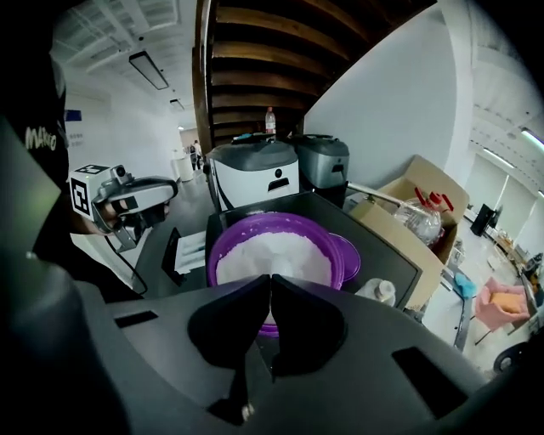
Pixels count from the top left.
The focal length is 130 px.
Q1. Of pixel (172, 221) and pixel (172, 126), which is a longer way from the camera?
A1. pixel (172, 126)

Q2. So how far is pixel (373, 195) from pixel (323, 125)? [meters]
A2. about 1.25 meters

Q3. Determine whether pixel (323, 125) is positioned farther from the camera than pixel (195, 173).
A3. no

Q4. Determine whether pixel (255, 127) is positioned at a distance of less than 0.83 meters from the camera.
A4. no

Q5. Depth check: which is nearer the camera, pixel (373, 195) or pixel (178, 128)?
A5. pixel (373, 195)

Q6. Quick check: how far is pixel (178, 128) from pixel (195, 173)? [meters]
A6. about 1.77 meters

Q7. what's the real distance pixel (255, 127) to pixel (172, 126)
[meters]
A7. about 3.77 meters

